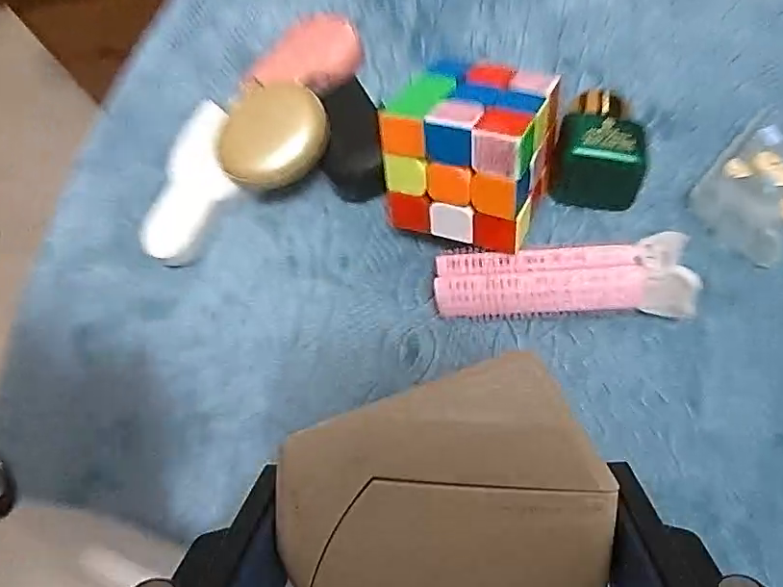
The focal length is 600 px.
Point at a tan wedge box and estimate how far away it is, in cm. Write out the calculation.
Pixel: (450, 499)
Endpoints: (276, 479), (615, 479)
Apparent size = 615 - 276 = 339 px
Real size ≈ 5.8 cm
Depth = focal length · real size / apparent size = 600 · 5.8 / 339 = 10.3 cm
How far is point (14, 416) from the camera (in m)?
0.257
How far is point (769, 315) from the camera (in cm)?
23.3
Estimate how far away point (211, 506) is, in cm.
23.4
